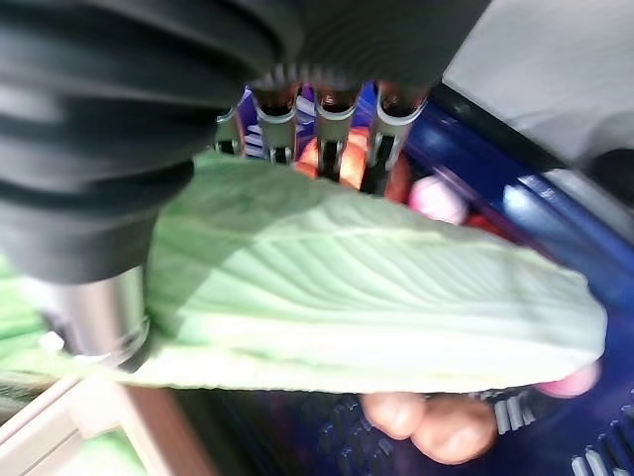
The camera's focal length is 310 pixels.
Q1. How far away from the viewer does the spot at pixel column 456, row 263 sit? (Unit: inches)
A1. approximately 4.7 in

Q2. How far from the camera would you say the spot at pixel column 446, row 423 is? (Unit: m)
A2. approximately 0.356 m

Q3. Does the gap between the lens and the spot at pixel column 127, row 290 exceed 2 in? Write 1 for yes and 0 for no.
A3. 1

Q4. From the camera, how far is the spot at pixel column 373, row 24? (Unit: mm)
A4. approximately 61 mm

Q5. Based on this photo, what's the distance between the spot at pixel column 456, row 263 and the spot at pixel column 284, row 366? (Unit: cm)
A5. approximately 7.5 cm

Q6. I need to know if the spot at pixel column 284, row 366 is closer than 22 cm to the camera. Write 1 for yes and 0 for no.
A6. 1

